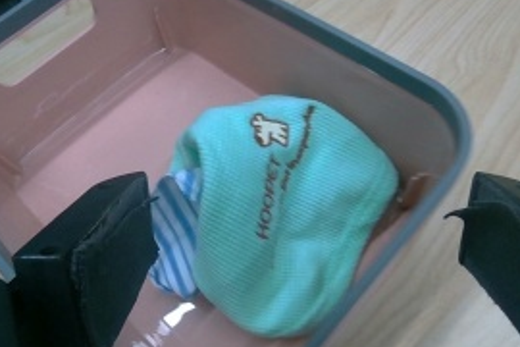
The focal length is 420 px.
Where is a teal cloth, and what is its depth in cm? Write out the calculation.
Position in the image: (299, 189)
Edge pixels: (218, 306), (317, 102)
Size in the image = √((317 - 218)² + (306 - 102)²) = 227 px
Physical size ≈ 12.9 cm
Depth = focal length · physical size / size in the image = 420 · 12.9 / 227 = 23.9 cm
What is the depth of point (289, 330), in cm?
22.0
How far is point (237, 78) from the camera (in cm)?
31.9
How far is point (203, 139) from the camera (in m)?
0.209
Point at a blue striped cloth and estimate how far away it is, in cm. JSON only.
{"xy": [176, 195], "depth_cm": 21.3}
